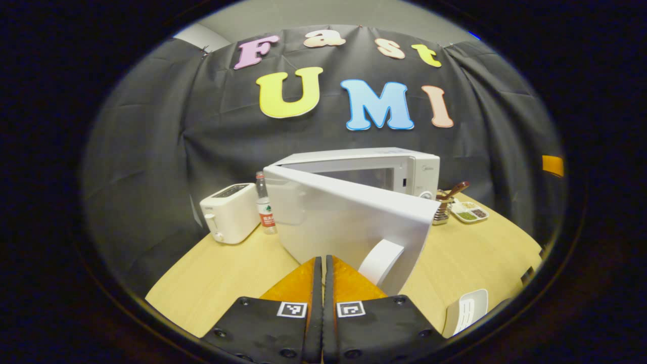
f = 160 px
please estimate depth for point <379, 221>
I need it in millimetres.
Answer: Approx. 129 millimetres
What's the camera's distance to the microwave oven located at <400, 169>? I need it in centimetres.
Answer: Approx. 36.9 centimetres
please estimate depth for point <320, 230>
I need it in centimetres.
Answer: Approx. 21.1 centimetres
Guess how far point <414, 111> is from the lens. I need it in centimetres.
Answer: Approx. 69.5 centimetres
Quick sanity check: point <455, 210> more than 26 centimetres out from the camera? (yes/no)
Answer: Yes
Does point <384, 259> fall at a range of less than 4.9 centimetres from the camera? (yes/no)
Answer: No
